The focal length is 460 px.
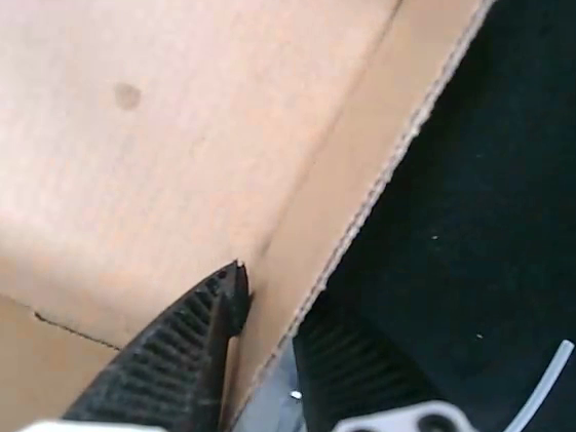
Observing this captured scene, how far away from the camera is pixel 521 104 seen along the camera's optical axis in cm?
12.9

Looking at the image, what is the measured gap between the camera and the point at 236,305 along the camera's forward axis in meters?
0.12

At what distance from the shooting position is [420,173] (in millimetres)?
134

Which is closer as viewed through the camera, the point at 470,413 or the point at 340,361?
the point at 340,361

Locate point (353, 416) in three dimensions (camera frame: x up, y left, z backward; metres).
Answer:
(-0.036, -0.012, -0.083)

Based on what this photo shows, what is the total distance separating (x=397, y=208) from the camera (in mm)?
137

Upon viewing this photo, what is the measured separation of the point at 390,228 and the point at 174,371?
0.08 m

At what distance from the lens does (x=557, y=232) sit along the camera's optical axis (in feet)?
0.46

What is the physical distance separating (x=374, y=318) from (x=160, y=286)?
6.8 centimetres

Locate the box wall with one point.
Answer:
(378, 173)

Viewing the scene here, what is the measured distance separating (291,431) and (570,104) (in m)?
0.13

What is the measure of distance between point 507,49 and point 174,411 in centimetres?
11.9

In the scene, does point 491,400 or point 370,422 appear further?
point 491,400

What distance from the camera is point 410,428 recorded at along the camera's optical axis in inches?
3.01

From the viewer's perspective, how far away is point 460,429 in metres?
0.08

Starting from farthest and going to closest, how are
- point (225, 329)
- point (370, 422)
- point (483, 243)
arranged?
point (483, 243) → point (225, 329) → point (370, 422)

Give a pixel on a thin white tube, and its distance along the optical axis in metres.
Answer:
(537,398), 0.160 metres

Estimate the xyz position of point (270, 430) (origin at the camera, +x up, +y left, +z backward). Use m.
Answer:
(-0.070, 0.006, -0.153)

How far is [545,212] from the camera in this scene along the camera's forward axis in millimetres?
139
